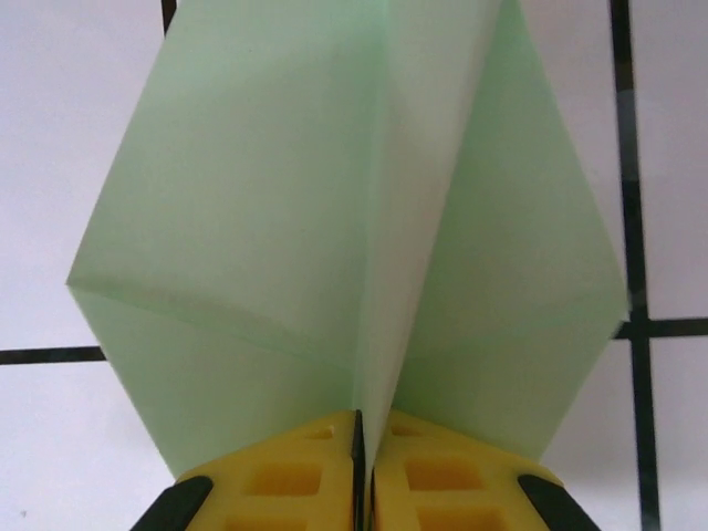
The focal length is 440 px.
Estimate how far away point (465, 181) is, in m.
0.094
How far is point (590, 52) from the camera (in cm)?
9.1
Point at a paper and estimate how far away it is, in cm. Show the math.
Location: (308, 179)
Opposite edges: (83, 239), (602, 227)
Apparent size = √((602 - 83)² + (239 - 227)²) = 519 px
Physical size ≈ 12.3 cm
Depth = focal length · physical size / apparent size = 440 · 12.3 / 519 = 10.4 cm
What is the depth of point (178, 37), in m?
0.103
